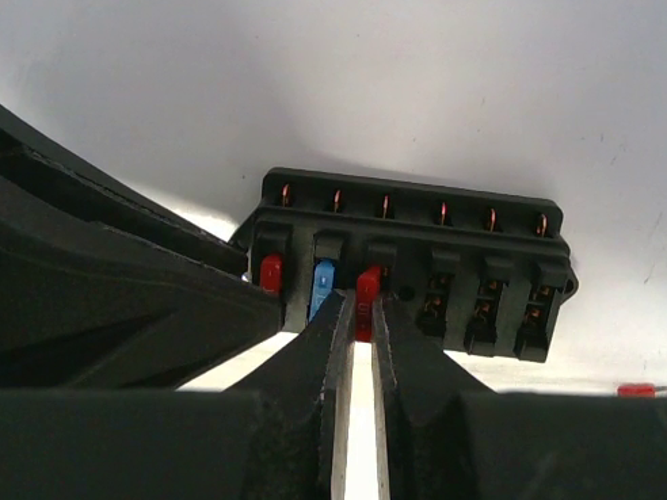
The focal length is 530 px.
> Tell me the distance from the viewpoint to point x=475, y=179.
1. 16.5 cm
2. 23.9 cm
1
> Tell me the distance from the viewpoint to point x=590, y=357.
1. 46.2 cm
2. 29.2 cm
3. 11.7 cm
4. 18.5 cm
4
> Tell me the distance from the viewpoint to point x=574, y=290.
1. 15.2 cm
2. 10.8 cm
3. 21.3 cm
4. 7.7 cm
1
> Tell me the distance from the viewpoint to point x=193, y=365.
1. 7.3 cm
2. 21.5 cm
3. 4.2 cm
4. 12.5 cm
4
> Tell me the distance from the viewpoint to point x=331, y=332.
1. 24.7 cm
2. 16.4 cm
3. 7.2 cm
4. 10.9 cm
4
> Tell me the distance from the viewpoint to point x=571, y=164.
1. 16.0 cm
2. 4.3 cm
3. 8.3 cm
1
